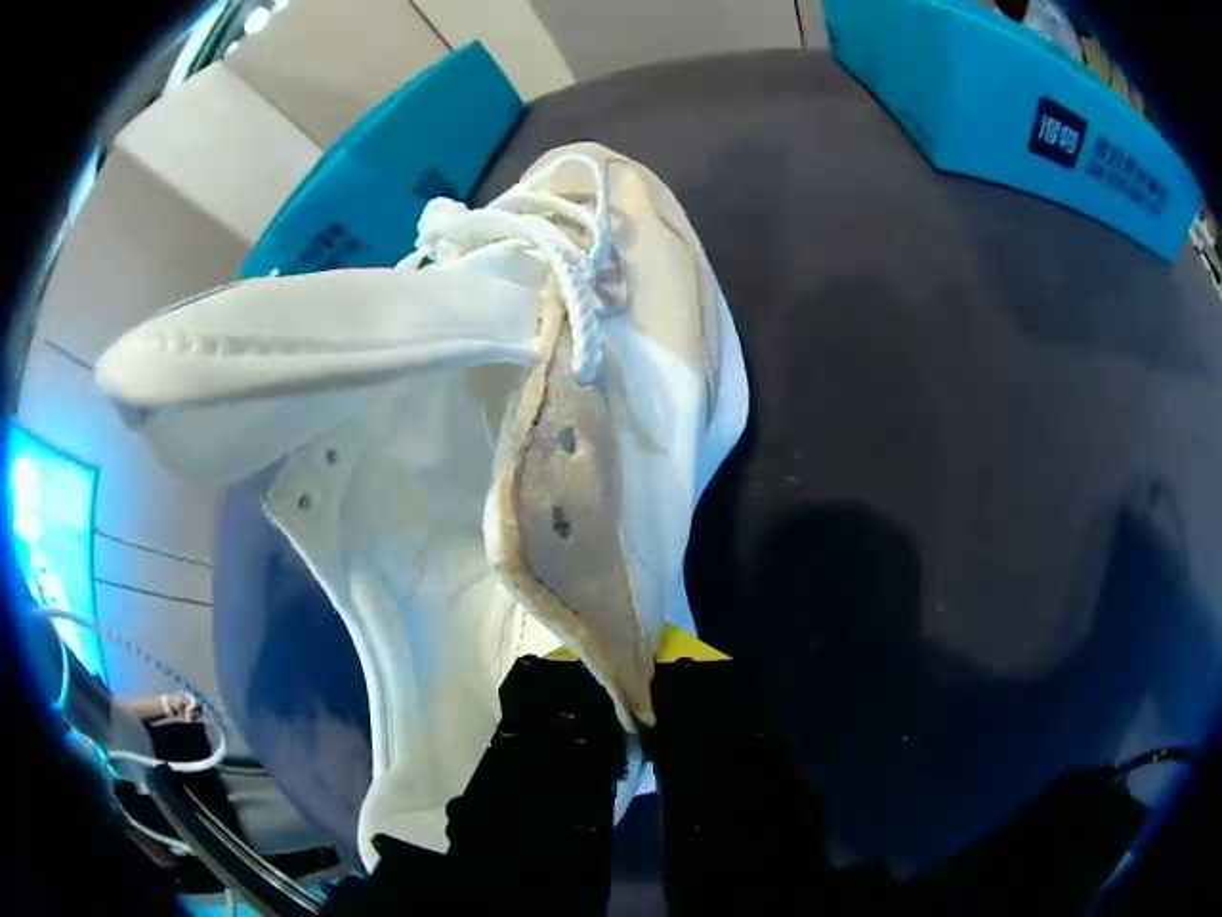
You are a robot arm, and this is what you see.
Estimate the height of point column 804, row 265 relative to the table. 0.0cm
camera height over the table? 16.4cm
